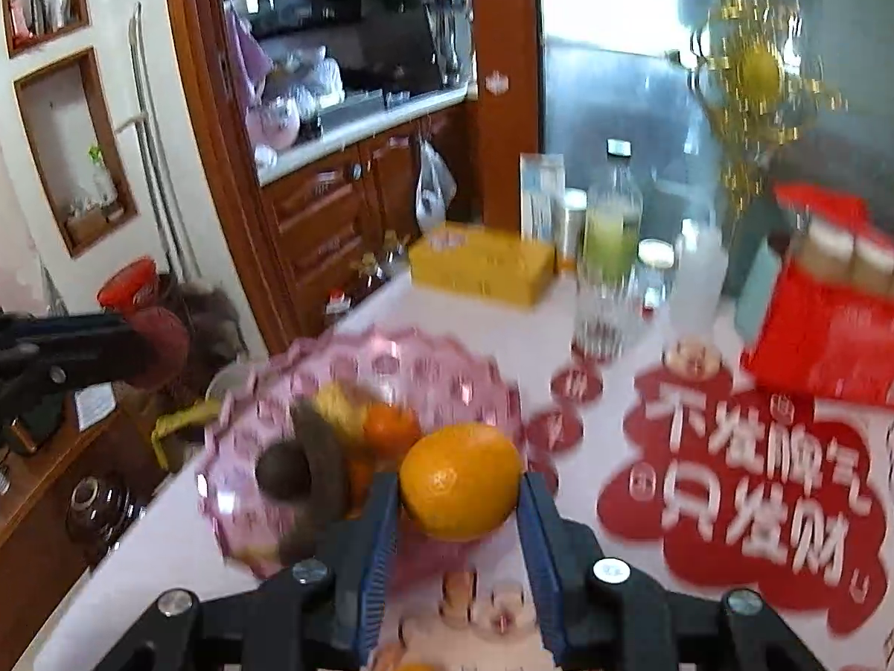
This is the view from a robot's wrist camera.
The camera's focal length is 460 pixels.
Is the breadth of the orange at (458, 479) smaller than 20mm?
no
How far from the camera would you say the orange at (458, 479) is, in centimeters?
11.0cm
